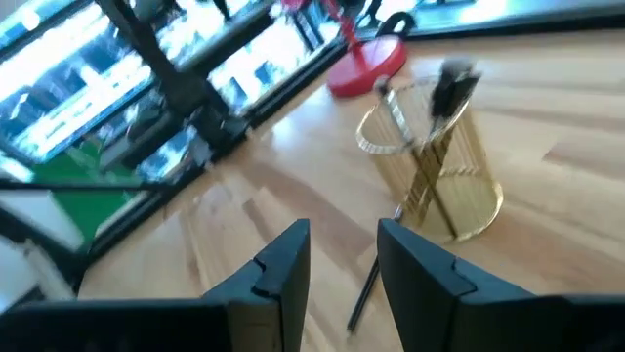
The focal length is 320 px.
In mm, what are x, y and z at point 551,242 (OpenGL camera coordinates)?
(154, -44, -207)

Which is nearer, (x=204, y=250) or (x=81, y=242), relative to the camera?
(x=204, y=250)

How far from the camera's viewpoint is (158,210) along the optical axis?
621 millimetres

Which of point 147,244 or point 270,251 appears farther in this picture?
point 147,244

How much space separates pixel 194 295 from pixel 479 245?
12.11 inches

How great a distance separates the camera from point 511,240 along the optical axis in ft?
0.731

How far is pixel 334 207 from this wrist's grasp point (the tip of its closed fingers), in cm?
24.1

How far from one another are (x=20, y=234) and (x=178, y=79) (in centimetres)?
36.9

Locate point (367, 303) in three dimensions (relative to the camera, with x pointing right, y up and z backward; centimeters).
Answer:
(3.8, -9.9, -24.5)

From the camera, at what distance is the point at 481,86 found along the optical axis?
36.8 cm

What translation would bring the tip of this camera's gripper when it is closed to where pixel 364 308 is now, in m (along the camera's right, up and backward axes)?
(0.025, -0.083, -0.134)

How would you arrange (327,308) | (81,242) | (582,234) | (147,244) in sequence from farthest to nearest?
(81,242), (147,244), (327,308), (582,234)

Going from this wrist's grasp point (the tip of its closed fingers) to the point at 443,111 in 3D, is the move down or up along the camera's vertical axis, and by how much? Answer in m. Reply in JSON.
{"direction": "up", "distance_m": 0.059}

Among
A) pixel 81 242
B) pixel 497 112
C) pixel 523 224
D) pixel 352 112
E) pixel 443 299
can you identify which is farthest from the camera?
pixel 81 242

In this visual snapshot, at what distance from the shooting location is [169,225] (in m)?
0.543

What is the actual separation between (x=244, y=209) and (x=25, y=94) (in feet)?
10.992

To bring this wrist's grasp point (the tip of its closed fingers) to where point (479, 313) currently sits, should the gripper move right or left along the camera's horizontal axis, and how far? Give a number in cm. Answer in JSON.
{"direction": "right", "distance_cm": 1.6}

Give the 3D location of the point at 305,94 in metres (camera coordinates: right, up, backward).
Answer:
(-0.029, 0.173, -0.667)

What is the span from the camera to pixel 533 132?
0.280 metres

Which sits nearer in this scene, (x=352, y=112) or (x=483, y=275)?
(x=483, y=275)

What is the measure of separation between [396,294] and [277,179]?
38.5 cm

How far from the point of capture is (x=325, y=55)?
0.722 m

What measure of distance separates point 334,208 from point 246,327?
0.311 m

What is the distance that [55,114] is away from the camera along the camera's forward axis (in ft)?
8.994

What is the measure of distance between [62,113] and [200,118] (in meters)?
2.976

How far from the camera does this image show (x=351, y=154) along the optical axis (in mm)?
409

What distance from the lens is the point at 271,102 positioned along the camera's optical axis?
26.96 inches
